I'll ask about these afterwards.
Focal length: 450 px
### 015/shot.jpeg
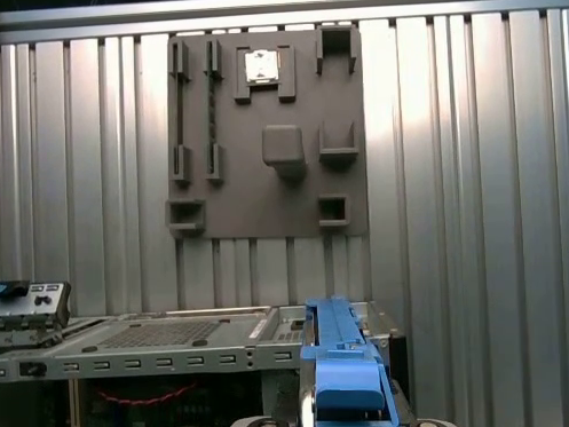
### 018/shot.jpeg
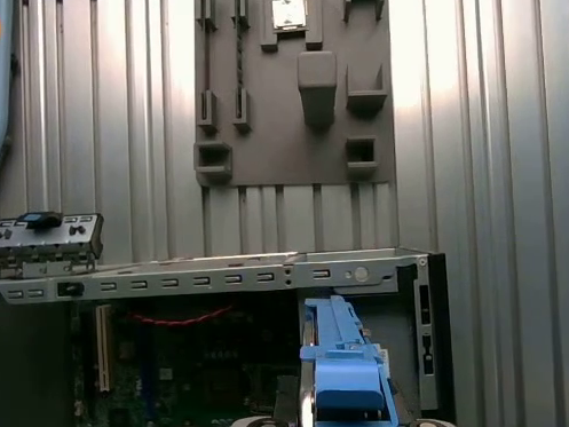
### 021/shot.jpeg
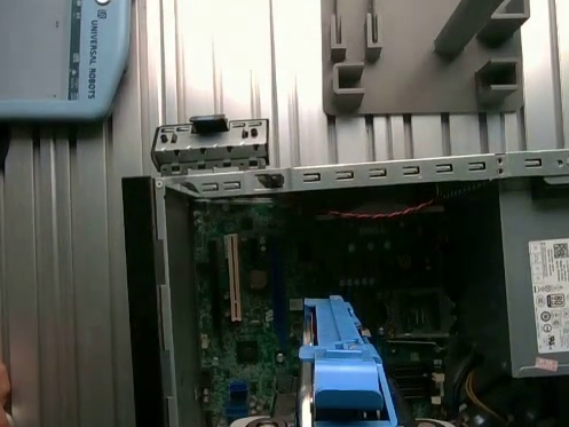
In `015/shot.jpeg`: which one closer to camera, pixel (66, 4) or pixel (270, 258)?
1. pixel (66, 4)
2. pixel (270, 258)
2.
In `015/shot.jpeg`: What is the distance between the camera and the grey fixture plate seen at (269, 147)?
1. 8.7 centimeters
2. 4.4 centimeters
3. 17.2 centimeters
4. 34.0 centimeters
4.
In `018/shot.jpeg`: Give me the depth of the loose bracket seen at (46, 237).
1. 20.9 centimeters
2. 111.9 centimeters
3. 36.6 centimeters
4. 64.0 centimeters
3.
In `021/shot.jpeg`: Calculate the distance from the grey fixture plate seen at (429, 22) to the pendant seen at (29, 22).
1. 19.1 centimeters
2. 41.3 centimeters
2.
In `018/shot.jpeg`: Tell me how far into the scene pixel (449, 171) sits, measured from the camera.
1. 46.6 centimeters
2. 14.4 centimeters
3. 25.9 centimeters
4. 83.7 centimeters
1.
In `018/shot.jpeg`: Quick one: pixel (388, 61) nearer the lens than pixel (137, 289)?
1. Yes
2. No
2.
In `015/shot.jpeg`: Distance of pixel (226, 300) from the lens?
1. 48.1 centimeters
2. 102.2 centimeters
1.
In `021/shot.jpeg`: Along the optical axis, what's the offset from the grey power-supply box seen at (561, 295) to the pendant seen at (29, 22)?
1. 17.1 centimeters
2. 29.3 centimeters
1.
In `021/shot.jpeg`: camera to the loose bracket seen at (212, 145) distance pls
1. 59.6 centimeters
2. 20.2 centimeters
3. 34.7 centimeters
3.
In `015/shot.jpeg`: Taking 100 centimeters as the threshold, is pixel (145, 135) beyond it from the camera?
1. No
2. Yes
1.
